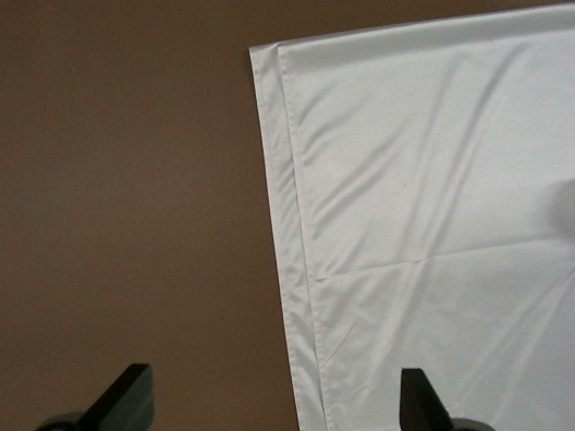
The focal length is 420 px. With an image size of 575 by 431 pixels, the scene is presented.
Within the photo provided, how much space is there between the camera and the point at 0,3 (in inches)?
24.96

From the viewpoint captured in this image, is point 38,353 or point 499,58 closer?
point 499,58

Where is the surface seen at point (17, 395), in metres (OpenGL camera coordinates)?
(-0.414, -0.277, -0.651)

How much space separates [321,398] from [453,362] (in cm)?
20.9

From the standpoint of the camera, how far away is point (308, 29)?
61.8cm

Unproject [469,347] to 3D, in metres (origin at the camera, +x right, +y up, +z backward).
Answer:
(0.278, -0.202, -0.624)

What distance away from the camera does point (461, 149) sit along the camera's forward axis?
0.61 meters

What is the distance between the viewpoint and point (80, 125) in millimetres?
636

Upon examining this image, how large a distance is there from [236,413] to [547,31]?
0.73 metres

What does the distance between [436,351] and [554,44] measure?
19.13 inches

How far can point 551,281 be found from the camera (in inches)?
24.25

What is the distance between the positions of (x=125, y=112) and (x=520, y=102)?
580 millimetres

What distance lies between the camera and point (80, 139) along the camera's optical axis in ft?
2.09

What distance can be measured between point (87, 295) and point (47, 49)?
1.206 feet

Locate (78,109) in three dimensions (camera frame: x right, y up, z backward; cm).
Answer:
(-30.7, 15.6, -63.5)

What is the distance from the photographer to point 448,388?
0.63 meters

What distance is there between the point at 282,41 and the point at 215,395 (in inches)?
21.20

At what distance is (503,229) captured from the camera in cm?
61.7

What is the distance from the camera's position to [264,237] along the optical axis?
632 millimetres
